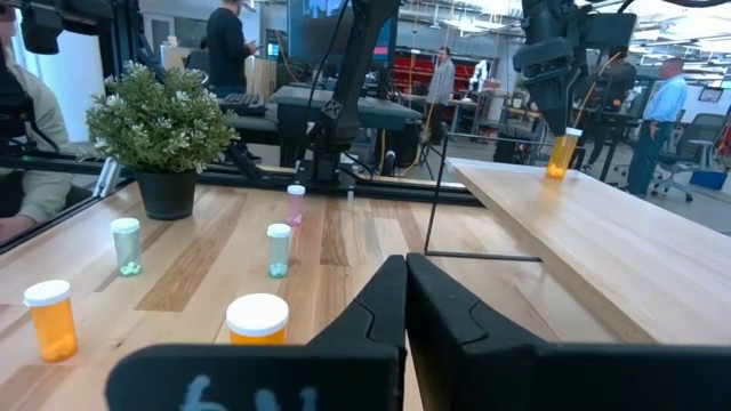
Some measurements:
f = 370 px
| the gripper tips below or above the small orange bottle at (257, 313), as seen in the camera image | Above |
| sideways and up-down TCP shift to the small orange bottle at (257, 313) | Left 9 cm; down 11 cm |
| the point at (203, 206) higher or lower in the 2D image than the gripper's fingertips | Higher |
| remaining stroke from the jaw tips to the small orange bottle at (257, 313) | 13 cm |
